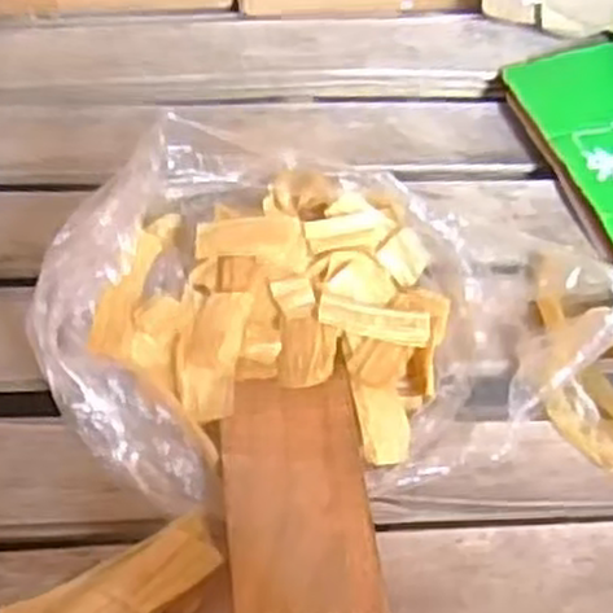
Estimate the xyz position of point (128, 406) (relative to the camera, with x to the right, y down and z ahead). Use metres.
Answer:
(-0.076, 0.043, 0.415)

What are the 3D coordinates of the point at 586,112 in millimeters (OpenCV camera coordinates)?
(168, -117, 601)

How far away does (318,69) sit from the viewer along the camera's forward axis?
2.080 feet

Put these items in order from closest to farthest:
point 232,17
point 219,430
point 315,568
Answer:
point 315,568, point 219,430, point 232,17

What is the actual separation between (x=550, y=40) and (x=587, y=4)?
0.102 ft

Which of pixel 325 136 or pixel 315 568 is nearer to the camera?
pixel 315 568

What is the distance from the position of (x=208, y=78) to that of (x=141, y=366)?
254 millimetres

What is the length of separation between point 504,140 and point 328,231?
0.178 m

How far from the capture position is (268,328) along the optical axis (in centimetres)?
45.0

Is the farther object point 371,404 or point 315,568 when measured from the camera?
point 371,404

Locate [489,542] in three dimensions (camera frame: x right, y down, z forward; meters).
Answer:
(0.078, 0.101, 0.421)

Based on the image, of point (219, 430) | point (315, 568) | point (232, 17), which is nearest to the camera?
point (315, 568)

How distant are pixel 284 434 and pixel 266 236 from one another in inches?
3.98

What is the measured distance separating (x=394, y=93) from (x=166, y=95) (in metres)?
0.146

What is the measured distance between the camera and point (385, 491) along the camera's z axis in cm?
43.0

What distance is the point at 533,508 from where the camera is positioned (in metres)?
0.443

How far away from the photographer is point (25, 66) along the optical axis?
24.39 inches

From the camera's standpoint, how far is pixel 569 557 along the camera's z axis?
42.2 centimetres

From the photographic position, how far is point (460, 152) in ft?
1.963

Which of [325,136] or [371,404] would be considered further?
[325,136]

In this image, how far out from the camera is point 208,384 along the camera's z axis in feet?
1.407

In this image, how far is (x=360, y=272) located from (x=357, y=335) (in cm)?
3.6

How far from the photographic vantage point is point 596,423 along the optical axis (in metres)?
0.458
